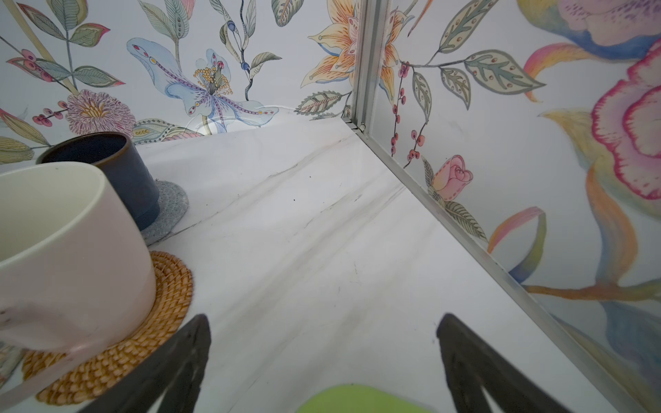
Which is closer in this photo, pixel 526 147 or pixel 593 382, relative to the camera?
pixel 593 382

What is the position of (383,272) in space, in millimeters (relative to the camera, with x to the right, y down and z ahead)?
(58, 68, 215)

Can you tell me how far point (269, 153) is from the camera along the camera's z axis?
1.201ft

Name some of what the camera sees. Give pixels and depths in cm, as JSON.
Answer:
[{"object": "cream cup", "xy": [71, 257], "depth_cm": 11.0}]

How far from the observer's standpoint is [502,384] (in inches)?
2.45

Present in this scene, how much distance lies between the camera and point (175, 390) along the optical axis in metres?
0.08

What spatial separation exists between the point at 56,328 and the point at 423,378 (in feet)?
0.71

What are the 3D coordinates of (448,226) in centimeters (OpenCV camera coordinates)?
(14.5, 3.4, 26.5)

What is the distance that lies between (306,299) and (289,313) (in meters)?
0.02

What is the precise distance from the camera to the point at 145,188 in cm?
22.5

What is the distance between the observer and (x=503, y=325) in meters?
0.18

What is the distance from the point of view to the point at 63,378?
0.15 meters

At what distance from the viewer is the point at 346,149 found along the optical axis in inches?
14.91

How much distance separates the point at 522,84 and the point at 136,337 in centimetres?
39.0

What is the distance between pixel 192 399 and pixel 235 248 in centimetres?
15.7

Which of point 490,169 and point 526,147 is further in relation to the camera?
point 490,169

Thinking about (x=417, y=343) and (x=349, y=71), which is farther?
(x=349, y=71)

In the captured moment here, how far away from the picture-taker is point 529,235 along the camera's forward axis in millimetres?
241
